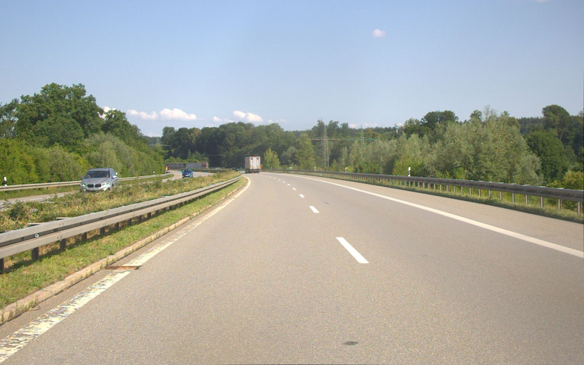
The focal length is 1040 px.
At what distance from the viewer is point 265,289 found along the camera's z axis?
1308 cm

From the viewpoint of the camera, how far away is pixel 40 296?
11.8 meters

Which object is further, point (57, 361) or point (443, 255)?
point (443, 255)

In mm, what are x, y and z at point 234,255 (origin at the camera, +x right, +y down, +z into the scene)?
(-976, 1324, 18208)

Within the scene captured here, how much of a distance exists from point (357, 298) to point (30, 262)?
542cm

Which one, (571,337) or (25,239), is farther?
(25,239)

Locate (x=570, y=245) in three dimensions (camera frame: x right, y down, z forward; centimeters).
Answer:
(509, 121, 1893)

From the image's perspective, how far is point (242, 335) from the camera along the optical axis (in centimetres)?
953

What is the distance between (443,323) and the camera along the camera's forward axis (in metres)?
10.1

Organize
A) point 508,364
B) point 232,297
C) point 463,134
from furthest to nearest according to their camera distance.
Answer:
point 463,134 > point 232,297 > point 508,364

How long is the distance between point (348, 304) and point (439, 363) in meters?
3.47

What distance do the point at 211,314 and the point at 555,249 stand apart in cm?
943

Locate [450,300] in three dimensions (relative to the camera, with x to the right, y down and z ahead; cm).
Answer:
(184, 138, 1191)

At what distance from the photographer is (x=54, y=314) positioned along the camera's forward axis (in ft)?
35.8

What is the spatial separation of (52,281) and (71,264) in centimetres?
223

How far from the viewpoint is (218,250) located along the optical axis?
19048 mm

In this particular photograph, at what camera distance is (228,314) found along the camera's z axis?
35.5 ft

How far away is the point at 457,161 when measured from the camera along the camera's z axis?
7463 cm

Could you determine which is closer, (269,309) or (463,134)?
(269,309)

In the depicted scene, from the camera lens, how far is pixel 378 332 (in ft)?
31.8

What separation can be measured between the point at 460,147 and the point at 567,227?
5021 cm

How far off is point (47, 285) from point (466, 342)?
554 cm

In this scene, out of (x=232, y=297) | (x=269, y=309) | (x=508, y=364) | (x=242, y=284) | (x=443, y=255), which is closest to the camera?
(x=508, y=364)
